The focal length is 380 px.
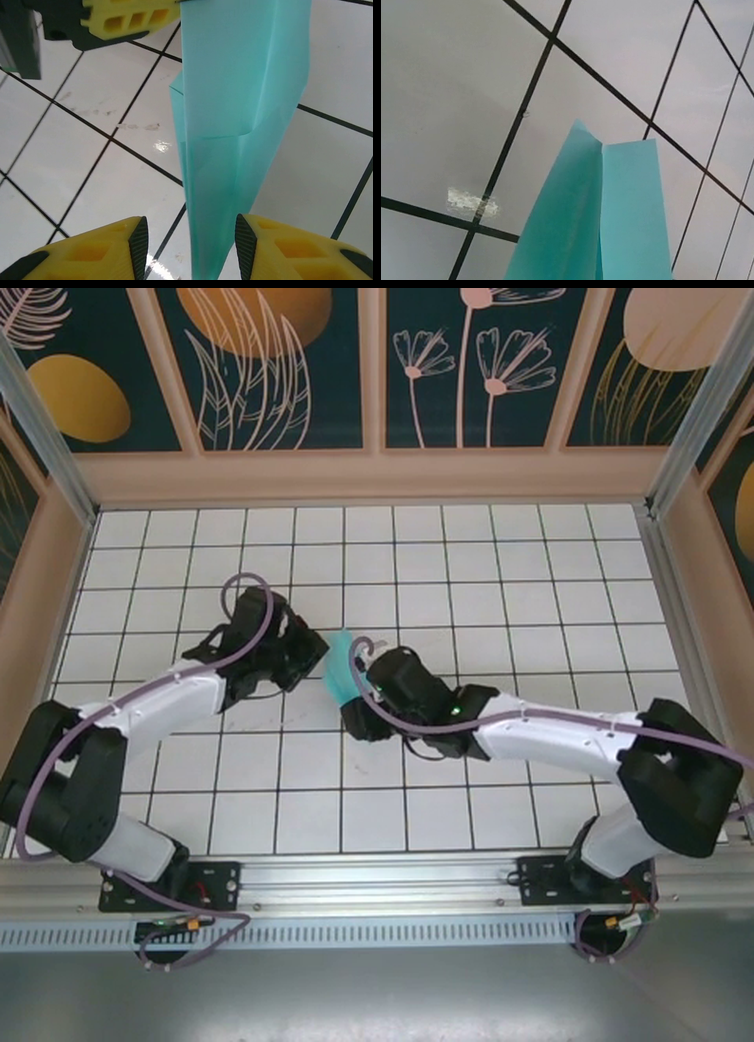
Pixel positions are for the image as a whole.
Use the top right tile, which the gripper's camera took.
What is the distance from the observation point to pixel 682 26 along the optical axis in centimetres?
27.0

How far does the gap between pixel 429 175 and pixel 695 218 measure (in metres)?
0.244

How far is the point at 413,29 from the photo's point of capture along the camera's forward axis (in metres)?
0.148

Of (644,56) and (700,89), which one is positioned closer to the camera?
(644,56)

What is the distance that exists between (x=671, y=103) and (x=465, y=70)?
16.0 centimetres

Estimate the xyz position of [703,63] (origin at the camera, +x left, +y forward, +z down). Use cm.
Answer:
(-10.8, 29.7, -6.1)

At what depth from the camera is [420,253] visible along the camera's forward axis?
15.9cm

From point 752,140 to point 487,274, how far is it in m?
0.320

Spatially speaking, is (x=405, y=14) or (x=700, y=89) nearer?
(x=405, y=14)

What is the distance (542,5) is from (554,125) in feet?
0.193

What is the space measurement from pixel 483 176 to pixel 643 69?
129mm

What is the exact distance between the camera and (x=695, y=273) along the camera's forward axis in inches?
13.33

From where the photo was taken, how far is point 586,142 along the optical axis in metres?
0.217

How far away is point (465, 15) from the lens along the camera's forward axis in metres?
0.162

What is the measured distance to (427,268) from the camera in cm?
16.1

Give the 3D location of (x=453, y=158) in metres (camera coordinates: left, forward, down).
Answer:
(0.049, 0.164, 0.008)

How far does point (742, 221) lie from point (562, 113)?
299 mm

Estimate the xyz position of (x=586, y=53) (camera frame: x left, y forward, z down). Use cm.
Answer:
(-1.1, 21.0, -4.7)

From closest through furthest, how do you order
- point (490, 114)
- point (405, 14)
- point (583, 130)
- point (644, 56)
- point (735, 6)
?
point (405, 14)
point (490, 114)
point (583, 130)
point (644, 56)
point (735, 6)

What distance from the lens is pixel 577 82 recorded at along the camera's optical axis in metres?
0.208

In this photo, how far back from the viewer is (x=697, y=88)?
295mm

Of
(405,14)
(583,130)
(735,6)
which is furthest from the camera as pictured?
(735,6)
